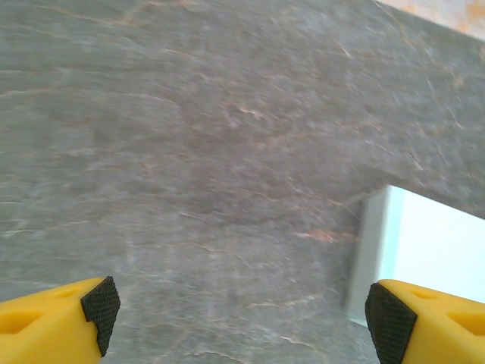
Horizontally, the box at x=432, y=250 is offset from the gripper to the right.
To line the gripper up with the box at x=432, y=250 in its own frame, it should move 13.7 cm to the right and 6.5 cm down.
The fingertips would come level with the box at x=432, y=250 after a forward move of 10.3 cm.
